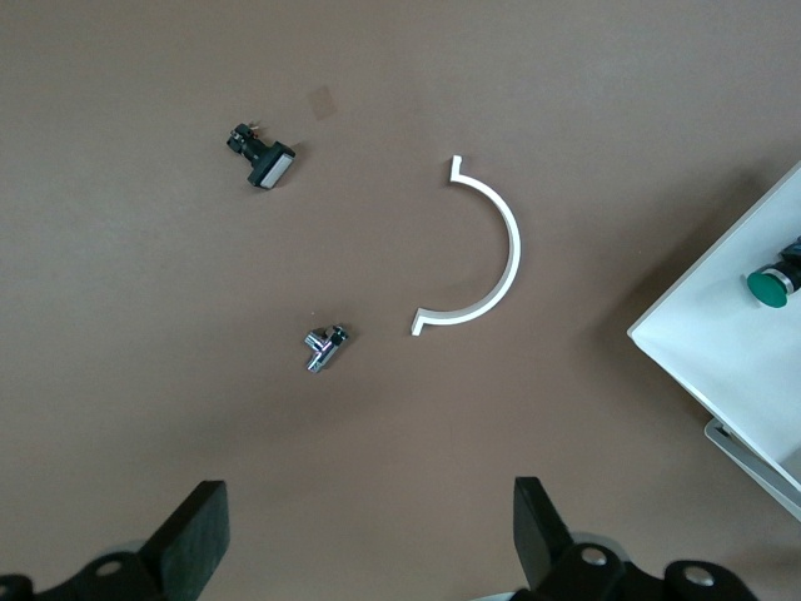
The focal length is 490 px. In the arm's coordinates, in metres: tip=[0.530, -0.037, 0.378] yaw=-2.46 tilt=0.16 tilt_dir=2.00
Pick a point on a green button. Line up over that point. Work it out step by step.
Green button: at (764, 284)
Spot straight below the gripper: (407, 279)
Offset right in the picture: about 0.324 m
Offset up in the picture: about 0.007 m
Picture right, in the arm's axes = (cos(yaw), sin(yaw)) = (cos(-2.46), sin(-2.46)) = (-0.777, -0.630)
Picture up, in the arm's axes = (-sin(yaw), cos(yaw)) = (0.630, -0.777)
Move = offset right * picture right + offset up * picture up = 0.324 * (-0.777, -0.630) + 0.007 * (0.630, -0.777) = (-0.247, -0.210) m
New position = tip + move = (0.530, -0.037) + (-0.247, -0.210) = (0.283, -0.247) m
Length of the move = sqrt((-0.247)^2 + (-0.210)^2) = 0.324 m
Lined up to begin with (within 0.02 m)? 0.324 >= 0.02, so no
